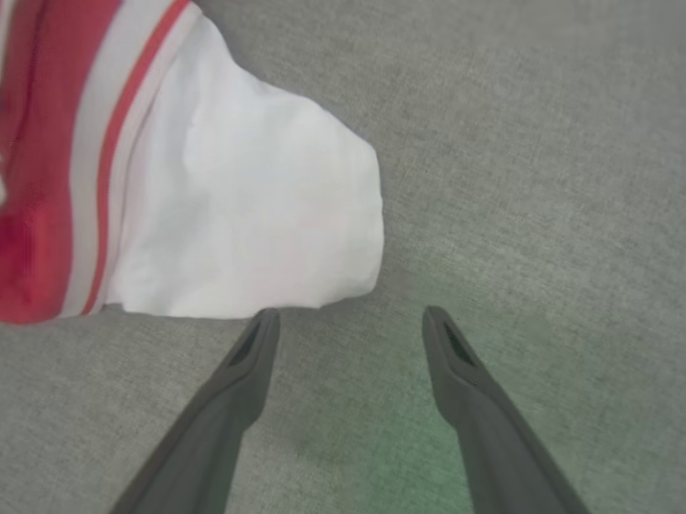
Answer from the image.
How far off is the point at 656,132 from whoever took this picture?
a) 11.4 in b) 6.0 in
b) 6.0 in
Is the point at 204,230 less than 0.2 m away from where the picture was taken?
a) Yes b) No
a) Yes
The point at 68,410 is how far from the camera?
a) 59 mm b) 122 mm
b) 122 mm
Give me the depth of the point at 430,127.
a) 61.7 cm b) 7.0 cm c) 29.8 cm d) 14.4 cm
d) 14.4 cm
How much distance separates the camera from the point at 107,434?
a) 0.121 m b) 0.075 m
a) 0.121 m
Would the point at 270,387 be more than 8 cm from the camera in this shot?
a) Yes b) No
a) Yes
